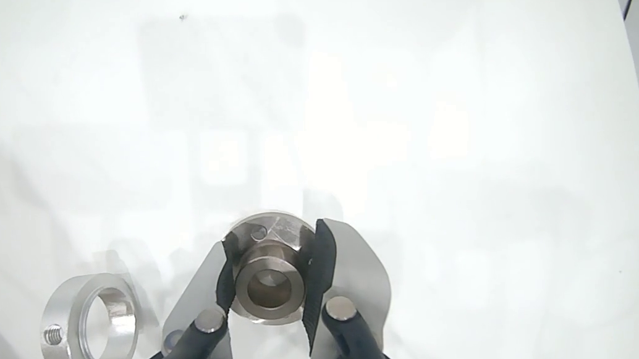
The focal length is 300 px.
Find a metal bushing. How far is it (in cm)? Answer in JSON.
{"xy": [67, 353], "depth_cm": 11.1}
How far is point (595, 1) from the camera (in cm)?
10.5
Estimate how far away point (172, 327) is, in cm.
9.2
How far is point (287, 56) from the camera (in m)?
0.116
